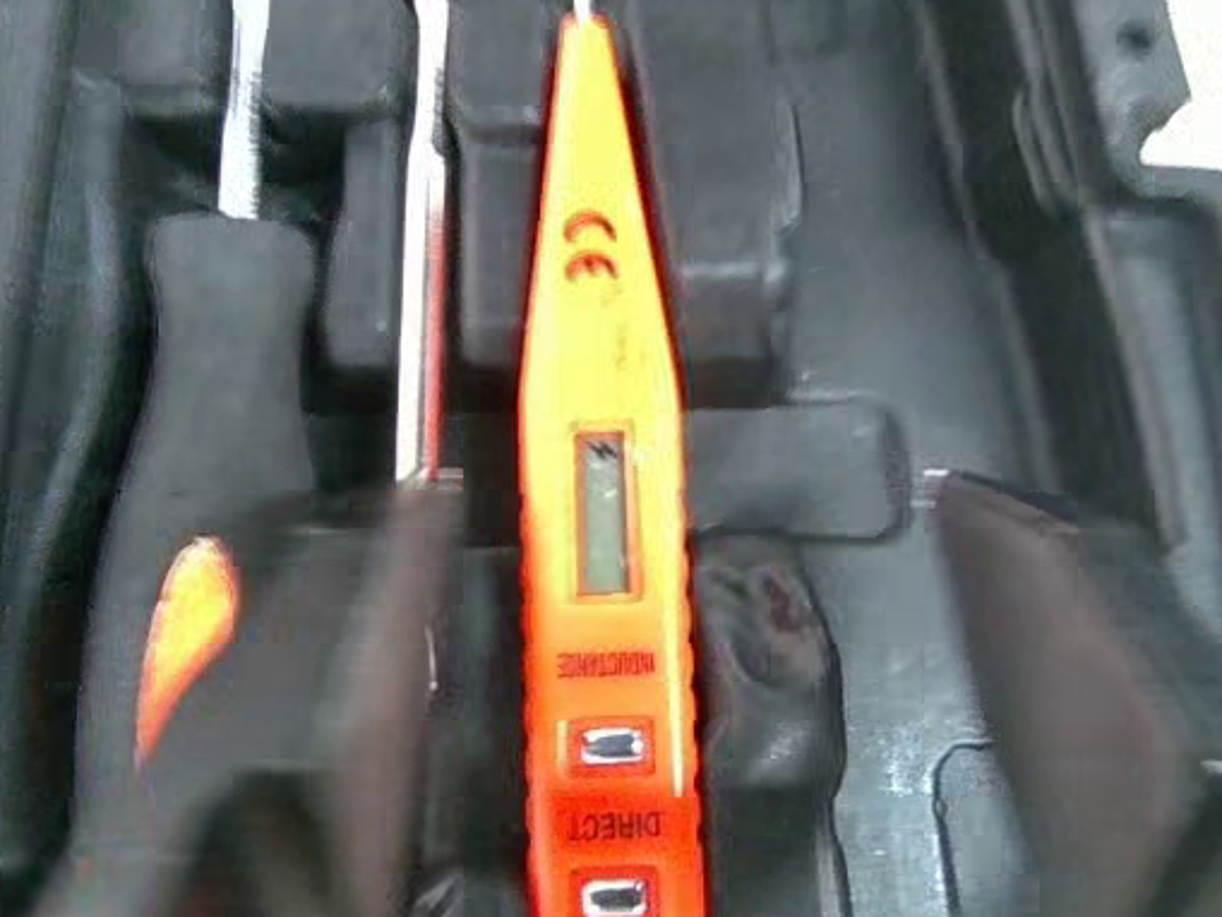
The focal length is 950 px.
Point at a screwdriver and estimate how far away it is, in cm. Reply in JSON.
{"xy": [613, 812], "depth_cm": 9.0}
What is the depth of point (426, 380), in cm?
10.5
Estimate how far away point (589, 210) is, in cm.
10.7
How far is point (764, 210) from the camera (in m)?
0.111
